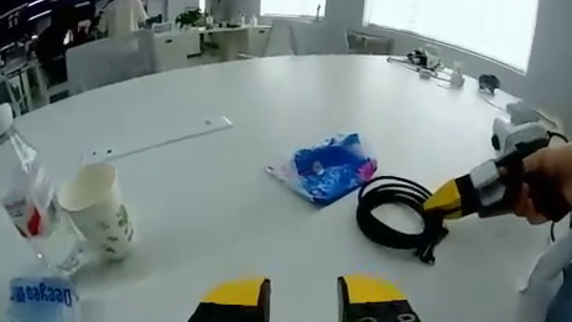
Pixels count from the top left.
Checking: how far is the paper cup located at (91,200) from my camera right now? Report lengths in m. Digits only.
0.162
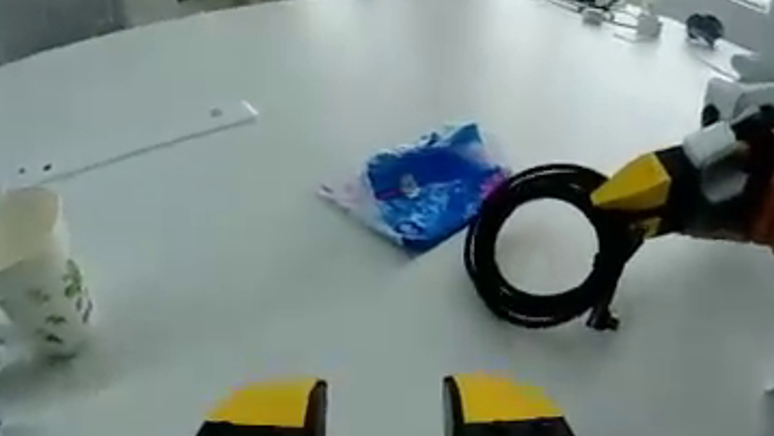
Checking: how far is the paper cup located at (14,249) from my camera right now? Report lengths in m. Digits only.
0.165
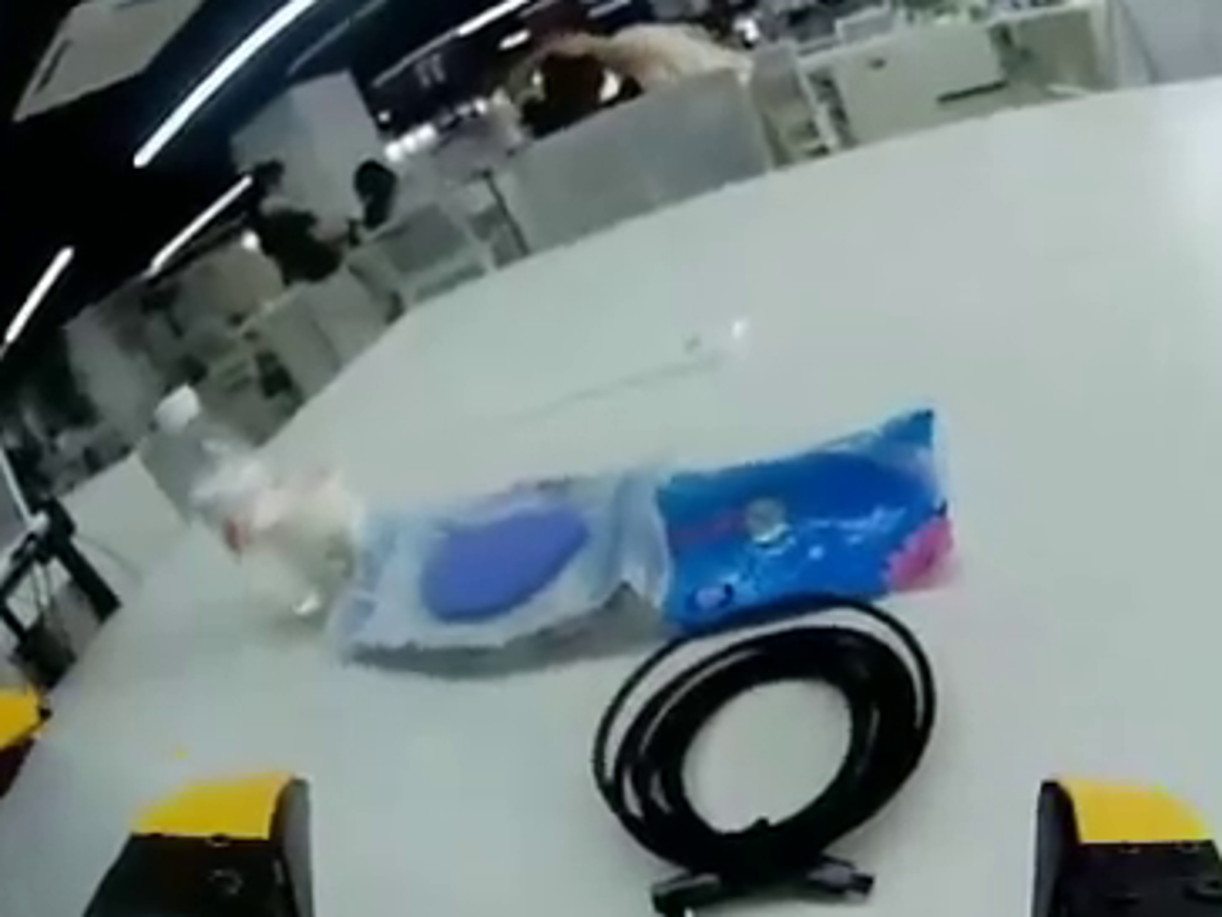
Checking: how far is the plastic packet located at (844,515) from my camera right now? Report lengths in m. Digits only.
0.293
